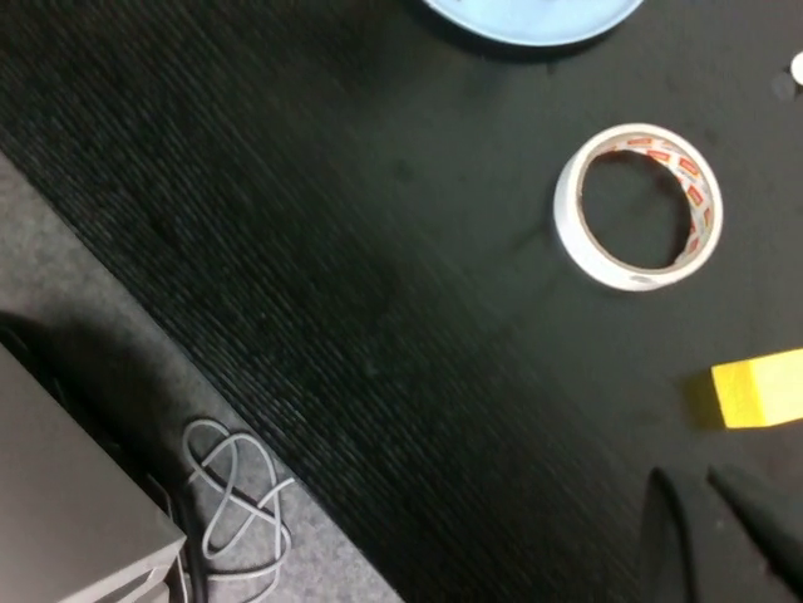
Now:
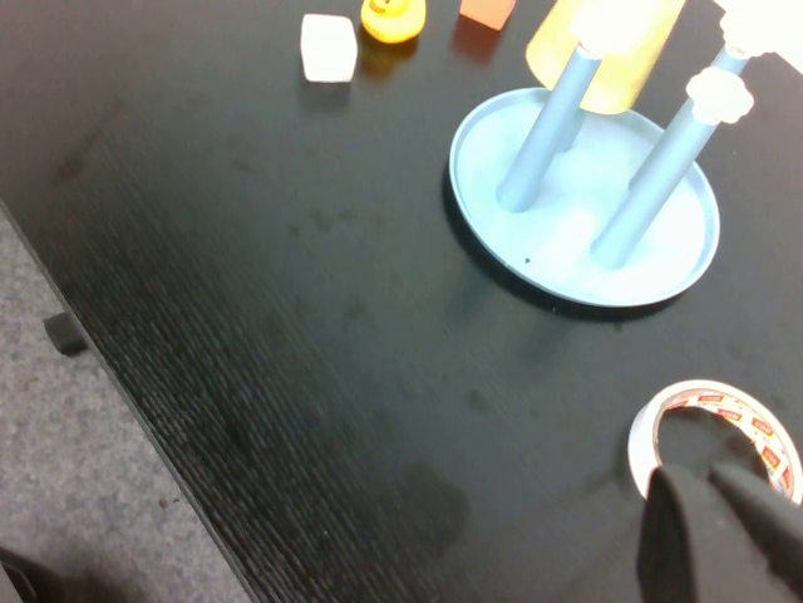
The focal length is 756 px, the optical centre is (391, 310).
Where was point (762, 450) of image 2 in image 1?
[687, 189]
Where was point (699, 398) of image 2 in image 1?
[628, 142]
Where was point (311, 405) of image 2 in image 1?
[234, 191]
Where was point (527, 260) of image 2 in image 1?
[458, 1]
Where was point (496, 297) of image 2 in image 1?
[420, 48]
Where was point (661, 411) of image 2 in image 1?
[589, 160]
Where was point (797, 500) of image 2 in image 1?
[713, 238]
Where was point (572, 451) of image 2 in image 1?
[499, 210]
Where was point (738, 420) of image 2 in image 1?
[666, 160]
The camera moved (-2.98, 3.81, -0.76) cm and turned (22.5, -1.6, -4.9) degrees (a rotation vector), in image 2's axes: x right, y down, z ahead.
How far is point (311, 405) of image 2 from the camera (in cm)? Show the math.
In image 1: (234, 191)
Lens distortion: small
Without the rotation = (234, 191) rotated by (-22.5, 1.6, 4.9) degrees = (252, 479)
Disparity in y = 479 − 405 = 74 px
Pixels from centre = 479 − 310 = 169 px
Depth = (focal length × move down − pixels from centre × move ahead) ÷ disparity = (756 × 3.81 − 169 × (-0.76)) ÷ 74 = (2880.36 − (-128.44)) ÷ 74 = 3008.8 ÷ 74 = 40.7 cm
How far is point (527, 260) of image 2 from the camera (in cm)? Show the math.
In image 1: (458, 1)
Lens distortion: small
Without the rotation = (458, 1) rotated by (-22.5, 1.6, 4.9) degrees = (486, 320)
Disparity in y = 320 − 260 = 60 px
Pixels from centre = 320 − 310 = 10 px
Depth = (focal length × move down − pixels from centre × move ahead) ÷ disparity = (756 × 3.81 − 10 × (-0.76)) ÷ 60 = (2880.36 − (-7.6)) ÷ 60 = 2887.96 ÷ 60 = 48.1 cm
